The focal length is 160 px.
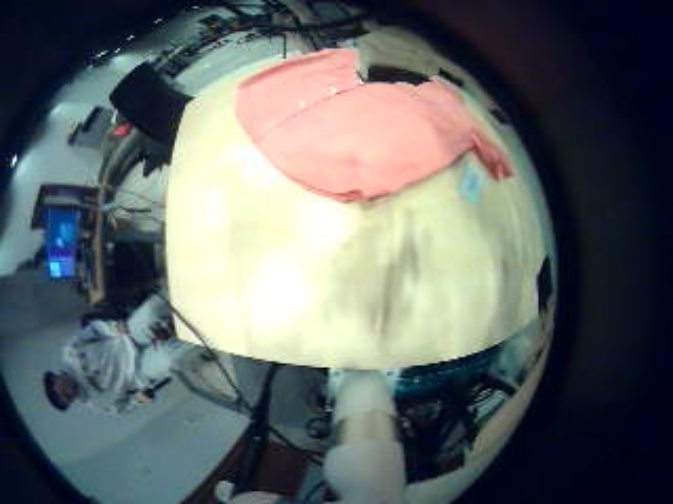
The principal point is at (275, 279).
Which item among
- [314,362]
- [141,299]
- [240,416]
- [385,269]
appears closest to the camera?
[385,269]

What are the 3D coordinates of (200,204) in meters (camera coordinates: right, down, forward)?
(-0.152, -0.155, 0.287)

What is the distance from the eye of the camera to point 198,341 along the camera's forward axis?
0.331m

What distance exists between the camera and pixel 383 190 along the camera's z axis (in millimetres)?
158

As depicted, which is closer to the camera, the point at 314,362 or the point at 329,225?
the point at 329,225

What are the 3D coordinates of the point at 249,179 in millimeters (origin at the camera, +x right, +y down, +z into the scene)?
(-45, -174, 242)

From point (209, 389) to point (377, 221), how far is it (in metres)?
2.073

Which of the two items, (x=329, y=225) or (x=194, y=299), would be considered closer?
(x=329, y=225)

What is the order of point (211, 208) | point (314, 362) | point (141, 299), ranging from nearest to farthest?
point (314, 362) → point (211, 208) → point (141, 299)

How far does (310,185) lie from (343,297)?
0.170 metres

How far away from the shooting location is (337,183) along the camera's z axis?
19.5cm

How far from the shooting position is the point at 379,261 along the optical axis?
18.8 cm

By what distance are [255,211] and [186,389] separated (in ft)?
7.142

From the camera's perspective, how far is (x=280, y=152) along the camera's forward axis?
21.5 cm

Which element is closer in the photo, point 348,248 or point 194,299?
point 348,248

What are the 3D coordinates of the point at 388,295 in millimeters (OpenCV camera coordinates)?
(156, 21, 188)

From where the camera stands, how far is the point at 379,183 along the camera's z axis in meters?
0.174

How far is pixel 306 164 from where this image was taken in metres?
0.207

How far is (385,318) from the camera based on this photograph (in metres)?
0.191

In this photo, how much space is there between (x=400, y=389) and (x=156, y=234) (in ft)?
4.743

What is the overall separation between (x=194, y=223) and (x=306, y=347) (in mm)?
321

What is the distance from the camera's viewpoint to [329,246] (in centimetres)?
21.1

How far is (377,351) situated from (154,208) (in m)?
2.315
